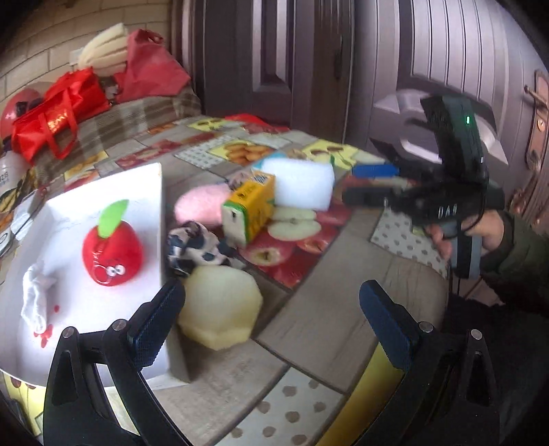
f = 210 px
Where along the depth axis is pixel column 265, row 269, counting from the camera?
201 millimeters.
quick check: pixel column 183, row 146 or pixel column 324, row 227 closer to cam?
Pixel column 324, row 227.
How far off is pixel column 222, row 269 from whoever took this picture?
170 millimeters.
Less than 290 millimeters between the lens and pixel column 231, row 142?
Nope.
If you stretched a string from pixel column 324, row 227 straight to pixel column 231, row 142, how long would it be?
337 millimeters.
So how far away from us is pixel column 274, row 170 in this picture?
244 millimeters.
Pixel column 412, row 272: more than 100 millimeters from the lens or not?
Yep.
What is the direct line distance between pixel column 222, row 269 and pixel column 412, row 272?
194 millimeters.
